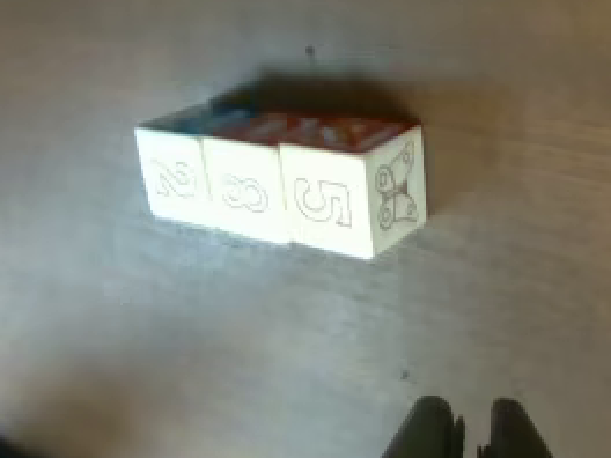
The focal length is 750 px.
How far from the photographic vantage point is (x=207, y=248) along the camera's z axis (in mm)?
316

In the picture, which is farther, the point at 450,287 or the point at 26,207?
the point at 26,207

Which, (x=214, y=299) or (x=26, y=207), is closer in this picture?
(x=214, y=299)

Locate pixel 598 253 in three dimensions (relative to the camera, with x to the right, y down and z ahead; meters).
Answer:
(0.082, 0.007, 0.202)

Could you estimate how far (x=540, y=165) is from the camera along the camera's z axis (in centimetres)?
20.4

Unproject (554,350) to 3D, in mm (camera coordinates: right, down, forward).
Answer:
(76, 38, 224)

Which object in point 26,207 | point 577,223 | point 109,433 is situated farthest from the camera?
point 109,433

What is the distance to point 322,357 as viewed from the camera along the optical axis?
11.65 inches

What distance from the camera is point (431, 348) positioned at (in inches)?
10.11

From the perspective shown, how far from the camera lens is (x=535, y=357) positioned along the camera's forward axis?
229mm

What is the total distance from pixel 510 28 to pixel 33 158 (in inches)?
9.93

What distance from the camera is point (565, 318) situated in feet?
0.71

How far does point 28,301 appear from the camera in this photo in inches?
16.87

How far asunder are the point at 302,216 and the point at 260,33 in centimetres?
6.9

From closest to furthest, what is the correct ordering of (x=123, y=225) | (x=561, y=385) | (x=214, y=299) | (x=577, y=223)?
(x=577, y=223) → (x=561, y=385) → (x=214, y=299) → (x=123, y=225)

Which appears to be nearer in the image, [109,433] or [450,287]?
[450,287]

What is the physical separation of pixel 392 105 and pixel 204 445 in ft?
0.69

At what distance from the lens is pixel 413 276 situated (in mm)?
250

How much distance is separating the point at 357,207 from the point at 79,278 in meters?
0.21

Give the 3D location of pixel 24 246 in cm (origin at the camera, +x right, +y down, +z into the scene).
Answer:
(-13.5, 0.7, 41.0)

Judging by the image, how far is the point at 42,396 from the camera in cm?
46.0

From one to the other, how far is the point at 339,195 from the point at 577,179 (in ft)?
0.22

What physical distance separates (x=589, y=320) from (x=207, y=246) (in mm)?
160
